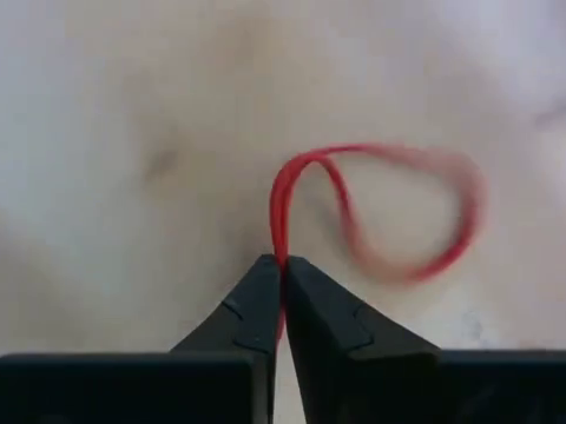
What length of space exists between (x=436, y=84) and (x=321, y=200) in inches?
1.82

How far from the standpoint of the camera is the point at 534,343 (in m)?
0.125

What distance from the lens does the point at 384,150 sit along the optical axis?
0.360ft

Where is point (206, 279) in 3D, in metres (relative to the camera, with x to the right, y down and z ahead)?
(-0.021, 0.018, 0.103)

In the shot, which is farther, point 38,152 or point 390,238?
point 390,238

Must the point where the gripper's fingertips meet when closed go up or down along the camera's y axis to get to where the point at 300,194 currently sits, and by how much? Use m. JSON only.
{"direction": "up", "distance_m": 0.023}

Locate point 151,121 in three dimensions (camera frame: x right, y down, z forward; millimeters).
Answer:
(-34, -23, 97)

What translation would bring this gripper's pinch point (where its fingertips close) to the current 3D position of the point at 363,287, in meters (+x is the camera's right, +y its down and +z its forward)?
(0.021, 0.003, 0.003)

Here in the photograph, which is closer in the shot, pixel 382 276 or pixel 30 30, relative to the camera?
pixel 30 30

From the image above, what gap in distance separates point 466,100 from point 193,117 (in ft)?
0.252

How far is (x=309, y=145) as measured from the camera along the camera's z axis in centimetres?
10.5

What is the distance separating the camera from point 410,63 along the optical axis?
0.109 metres

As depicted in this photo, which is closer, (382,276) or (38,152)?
(38,152)

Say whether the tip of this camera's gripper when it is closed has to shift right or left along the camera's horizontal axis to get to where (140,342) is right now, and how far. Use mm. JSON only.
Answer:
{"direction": "left", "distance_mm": 40}

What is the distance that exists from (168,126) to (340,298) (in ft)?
0.197

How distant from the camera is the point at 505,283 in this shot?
0.397 ft

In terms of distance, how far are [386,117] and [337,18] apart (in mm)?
30

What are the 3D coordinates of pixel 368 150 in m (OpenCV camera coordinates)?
(0.023, -0.017, 0.109)

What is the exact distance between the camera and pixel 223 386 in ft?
0.113

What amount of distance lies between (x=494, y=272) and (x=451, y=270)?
1.4 cm

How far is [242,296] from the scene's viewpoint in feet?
0.256

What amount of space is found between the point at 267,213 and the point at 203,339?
0.162ft

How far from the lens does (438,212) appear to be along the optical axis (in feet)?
0.376

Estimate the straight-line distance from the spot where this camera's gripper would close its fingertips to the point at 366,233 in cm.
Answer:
2.5

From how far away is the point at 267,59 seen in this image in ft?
0.331
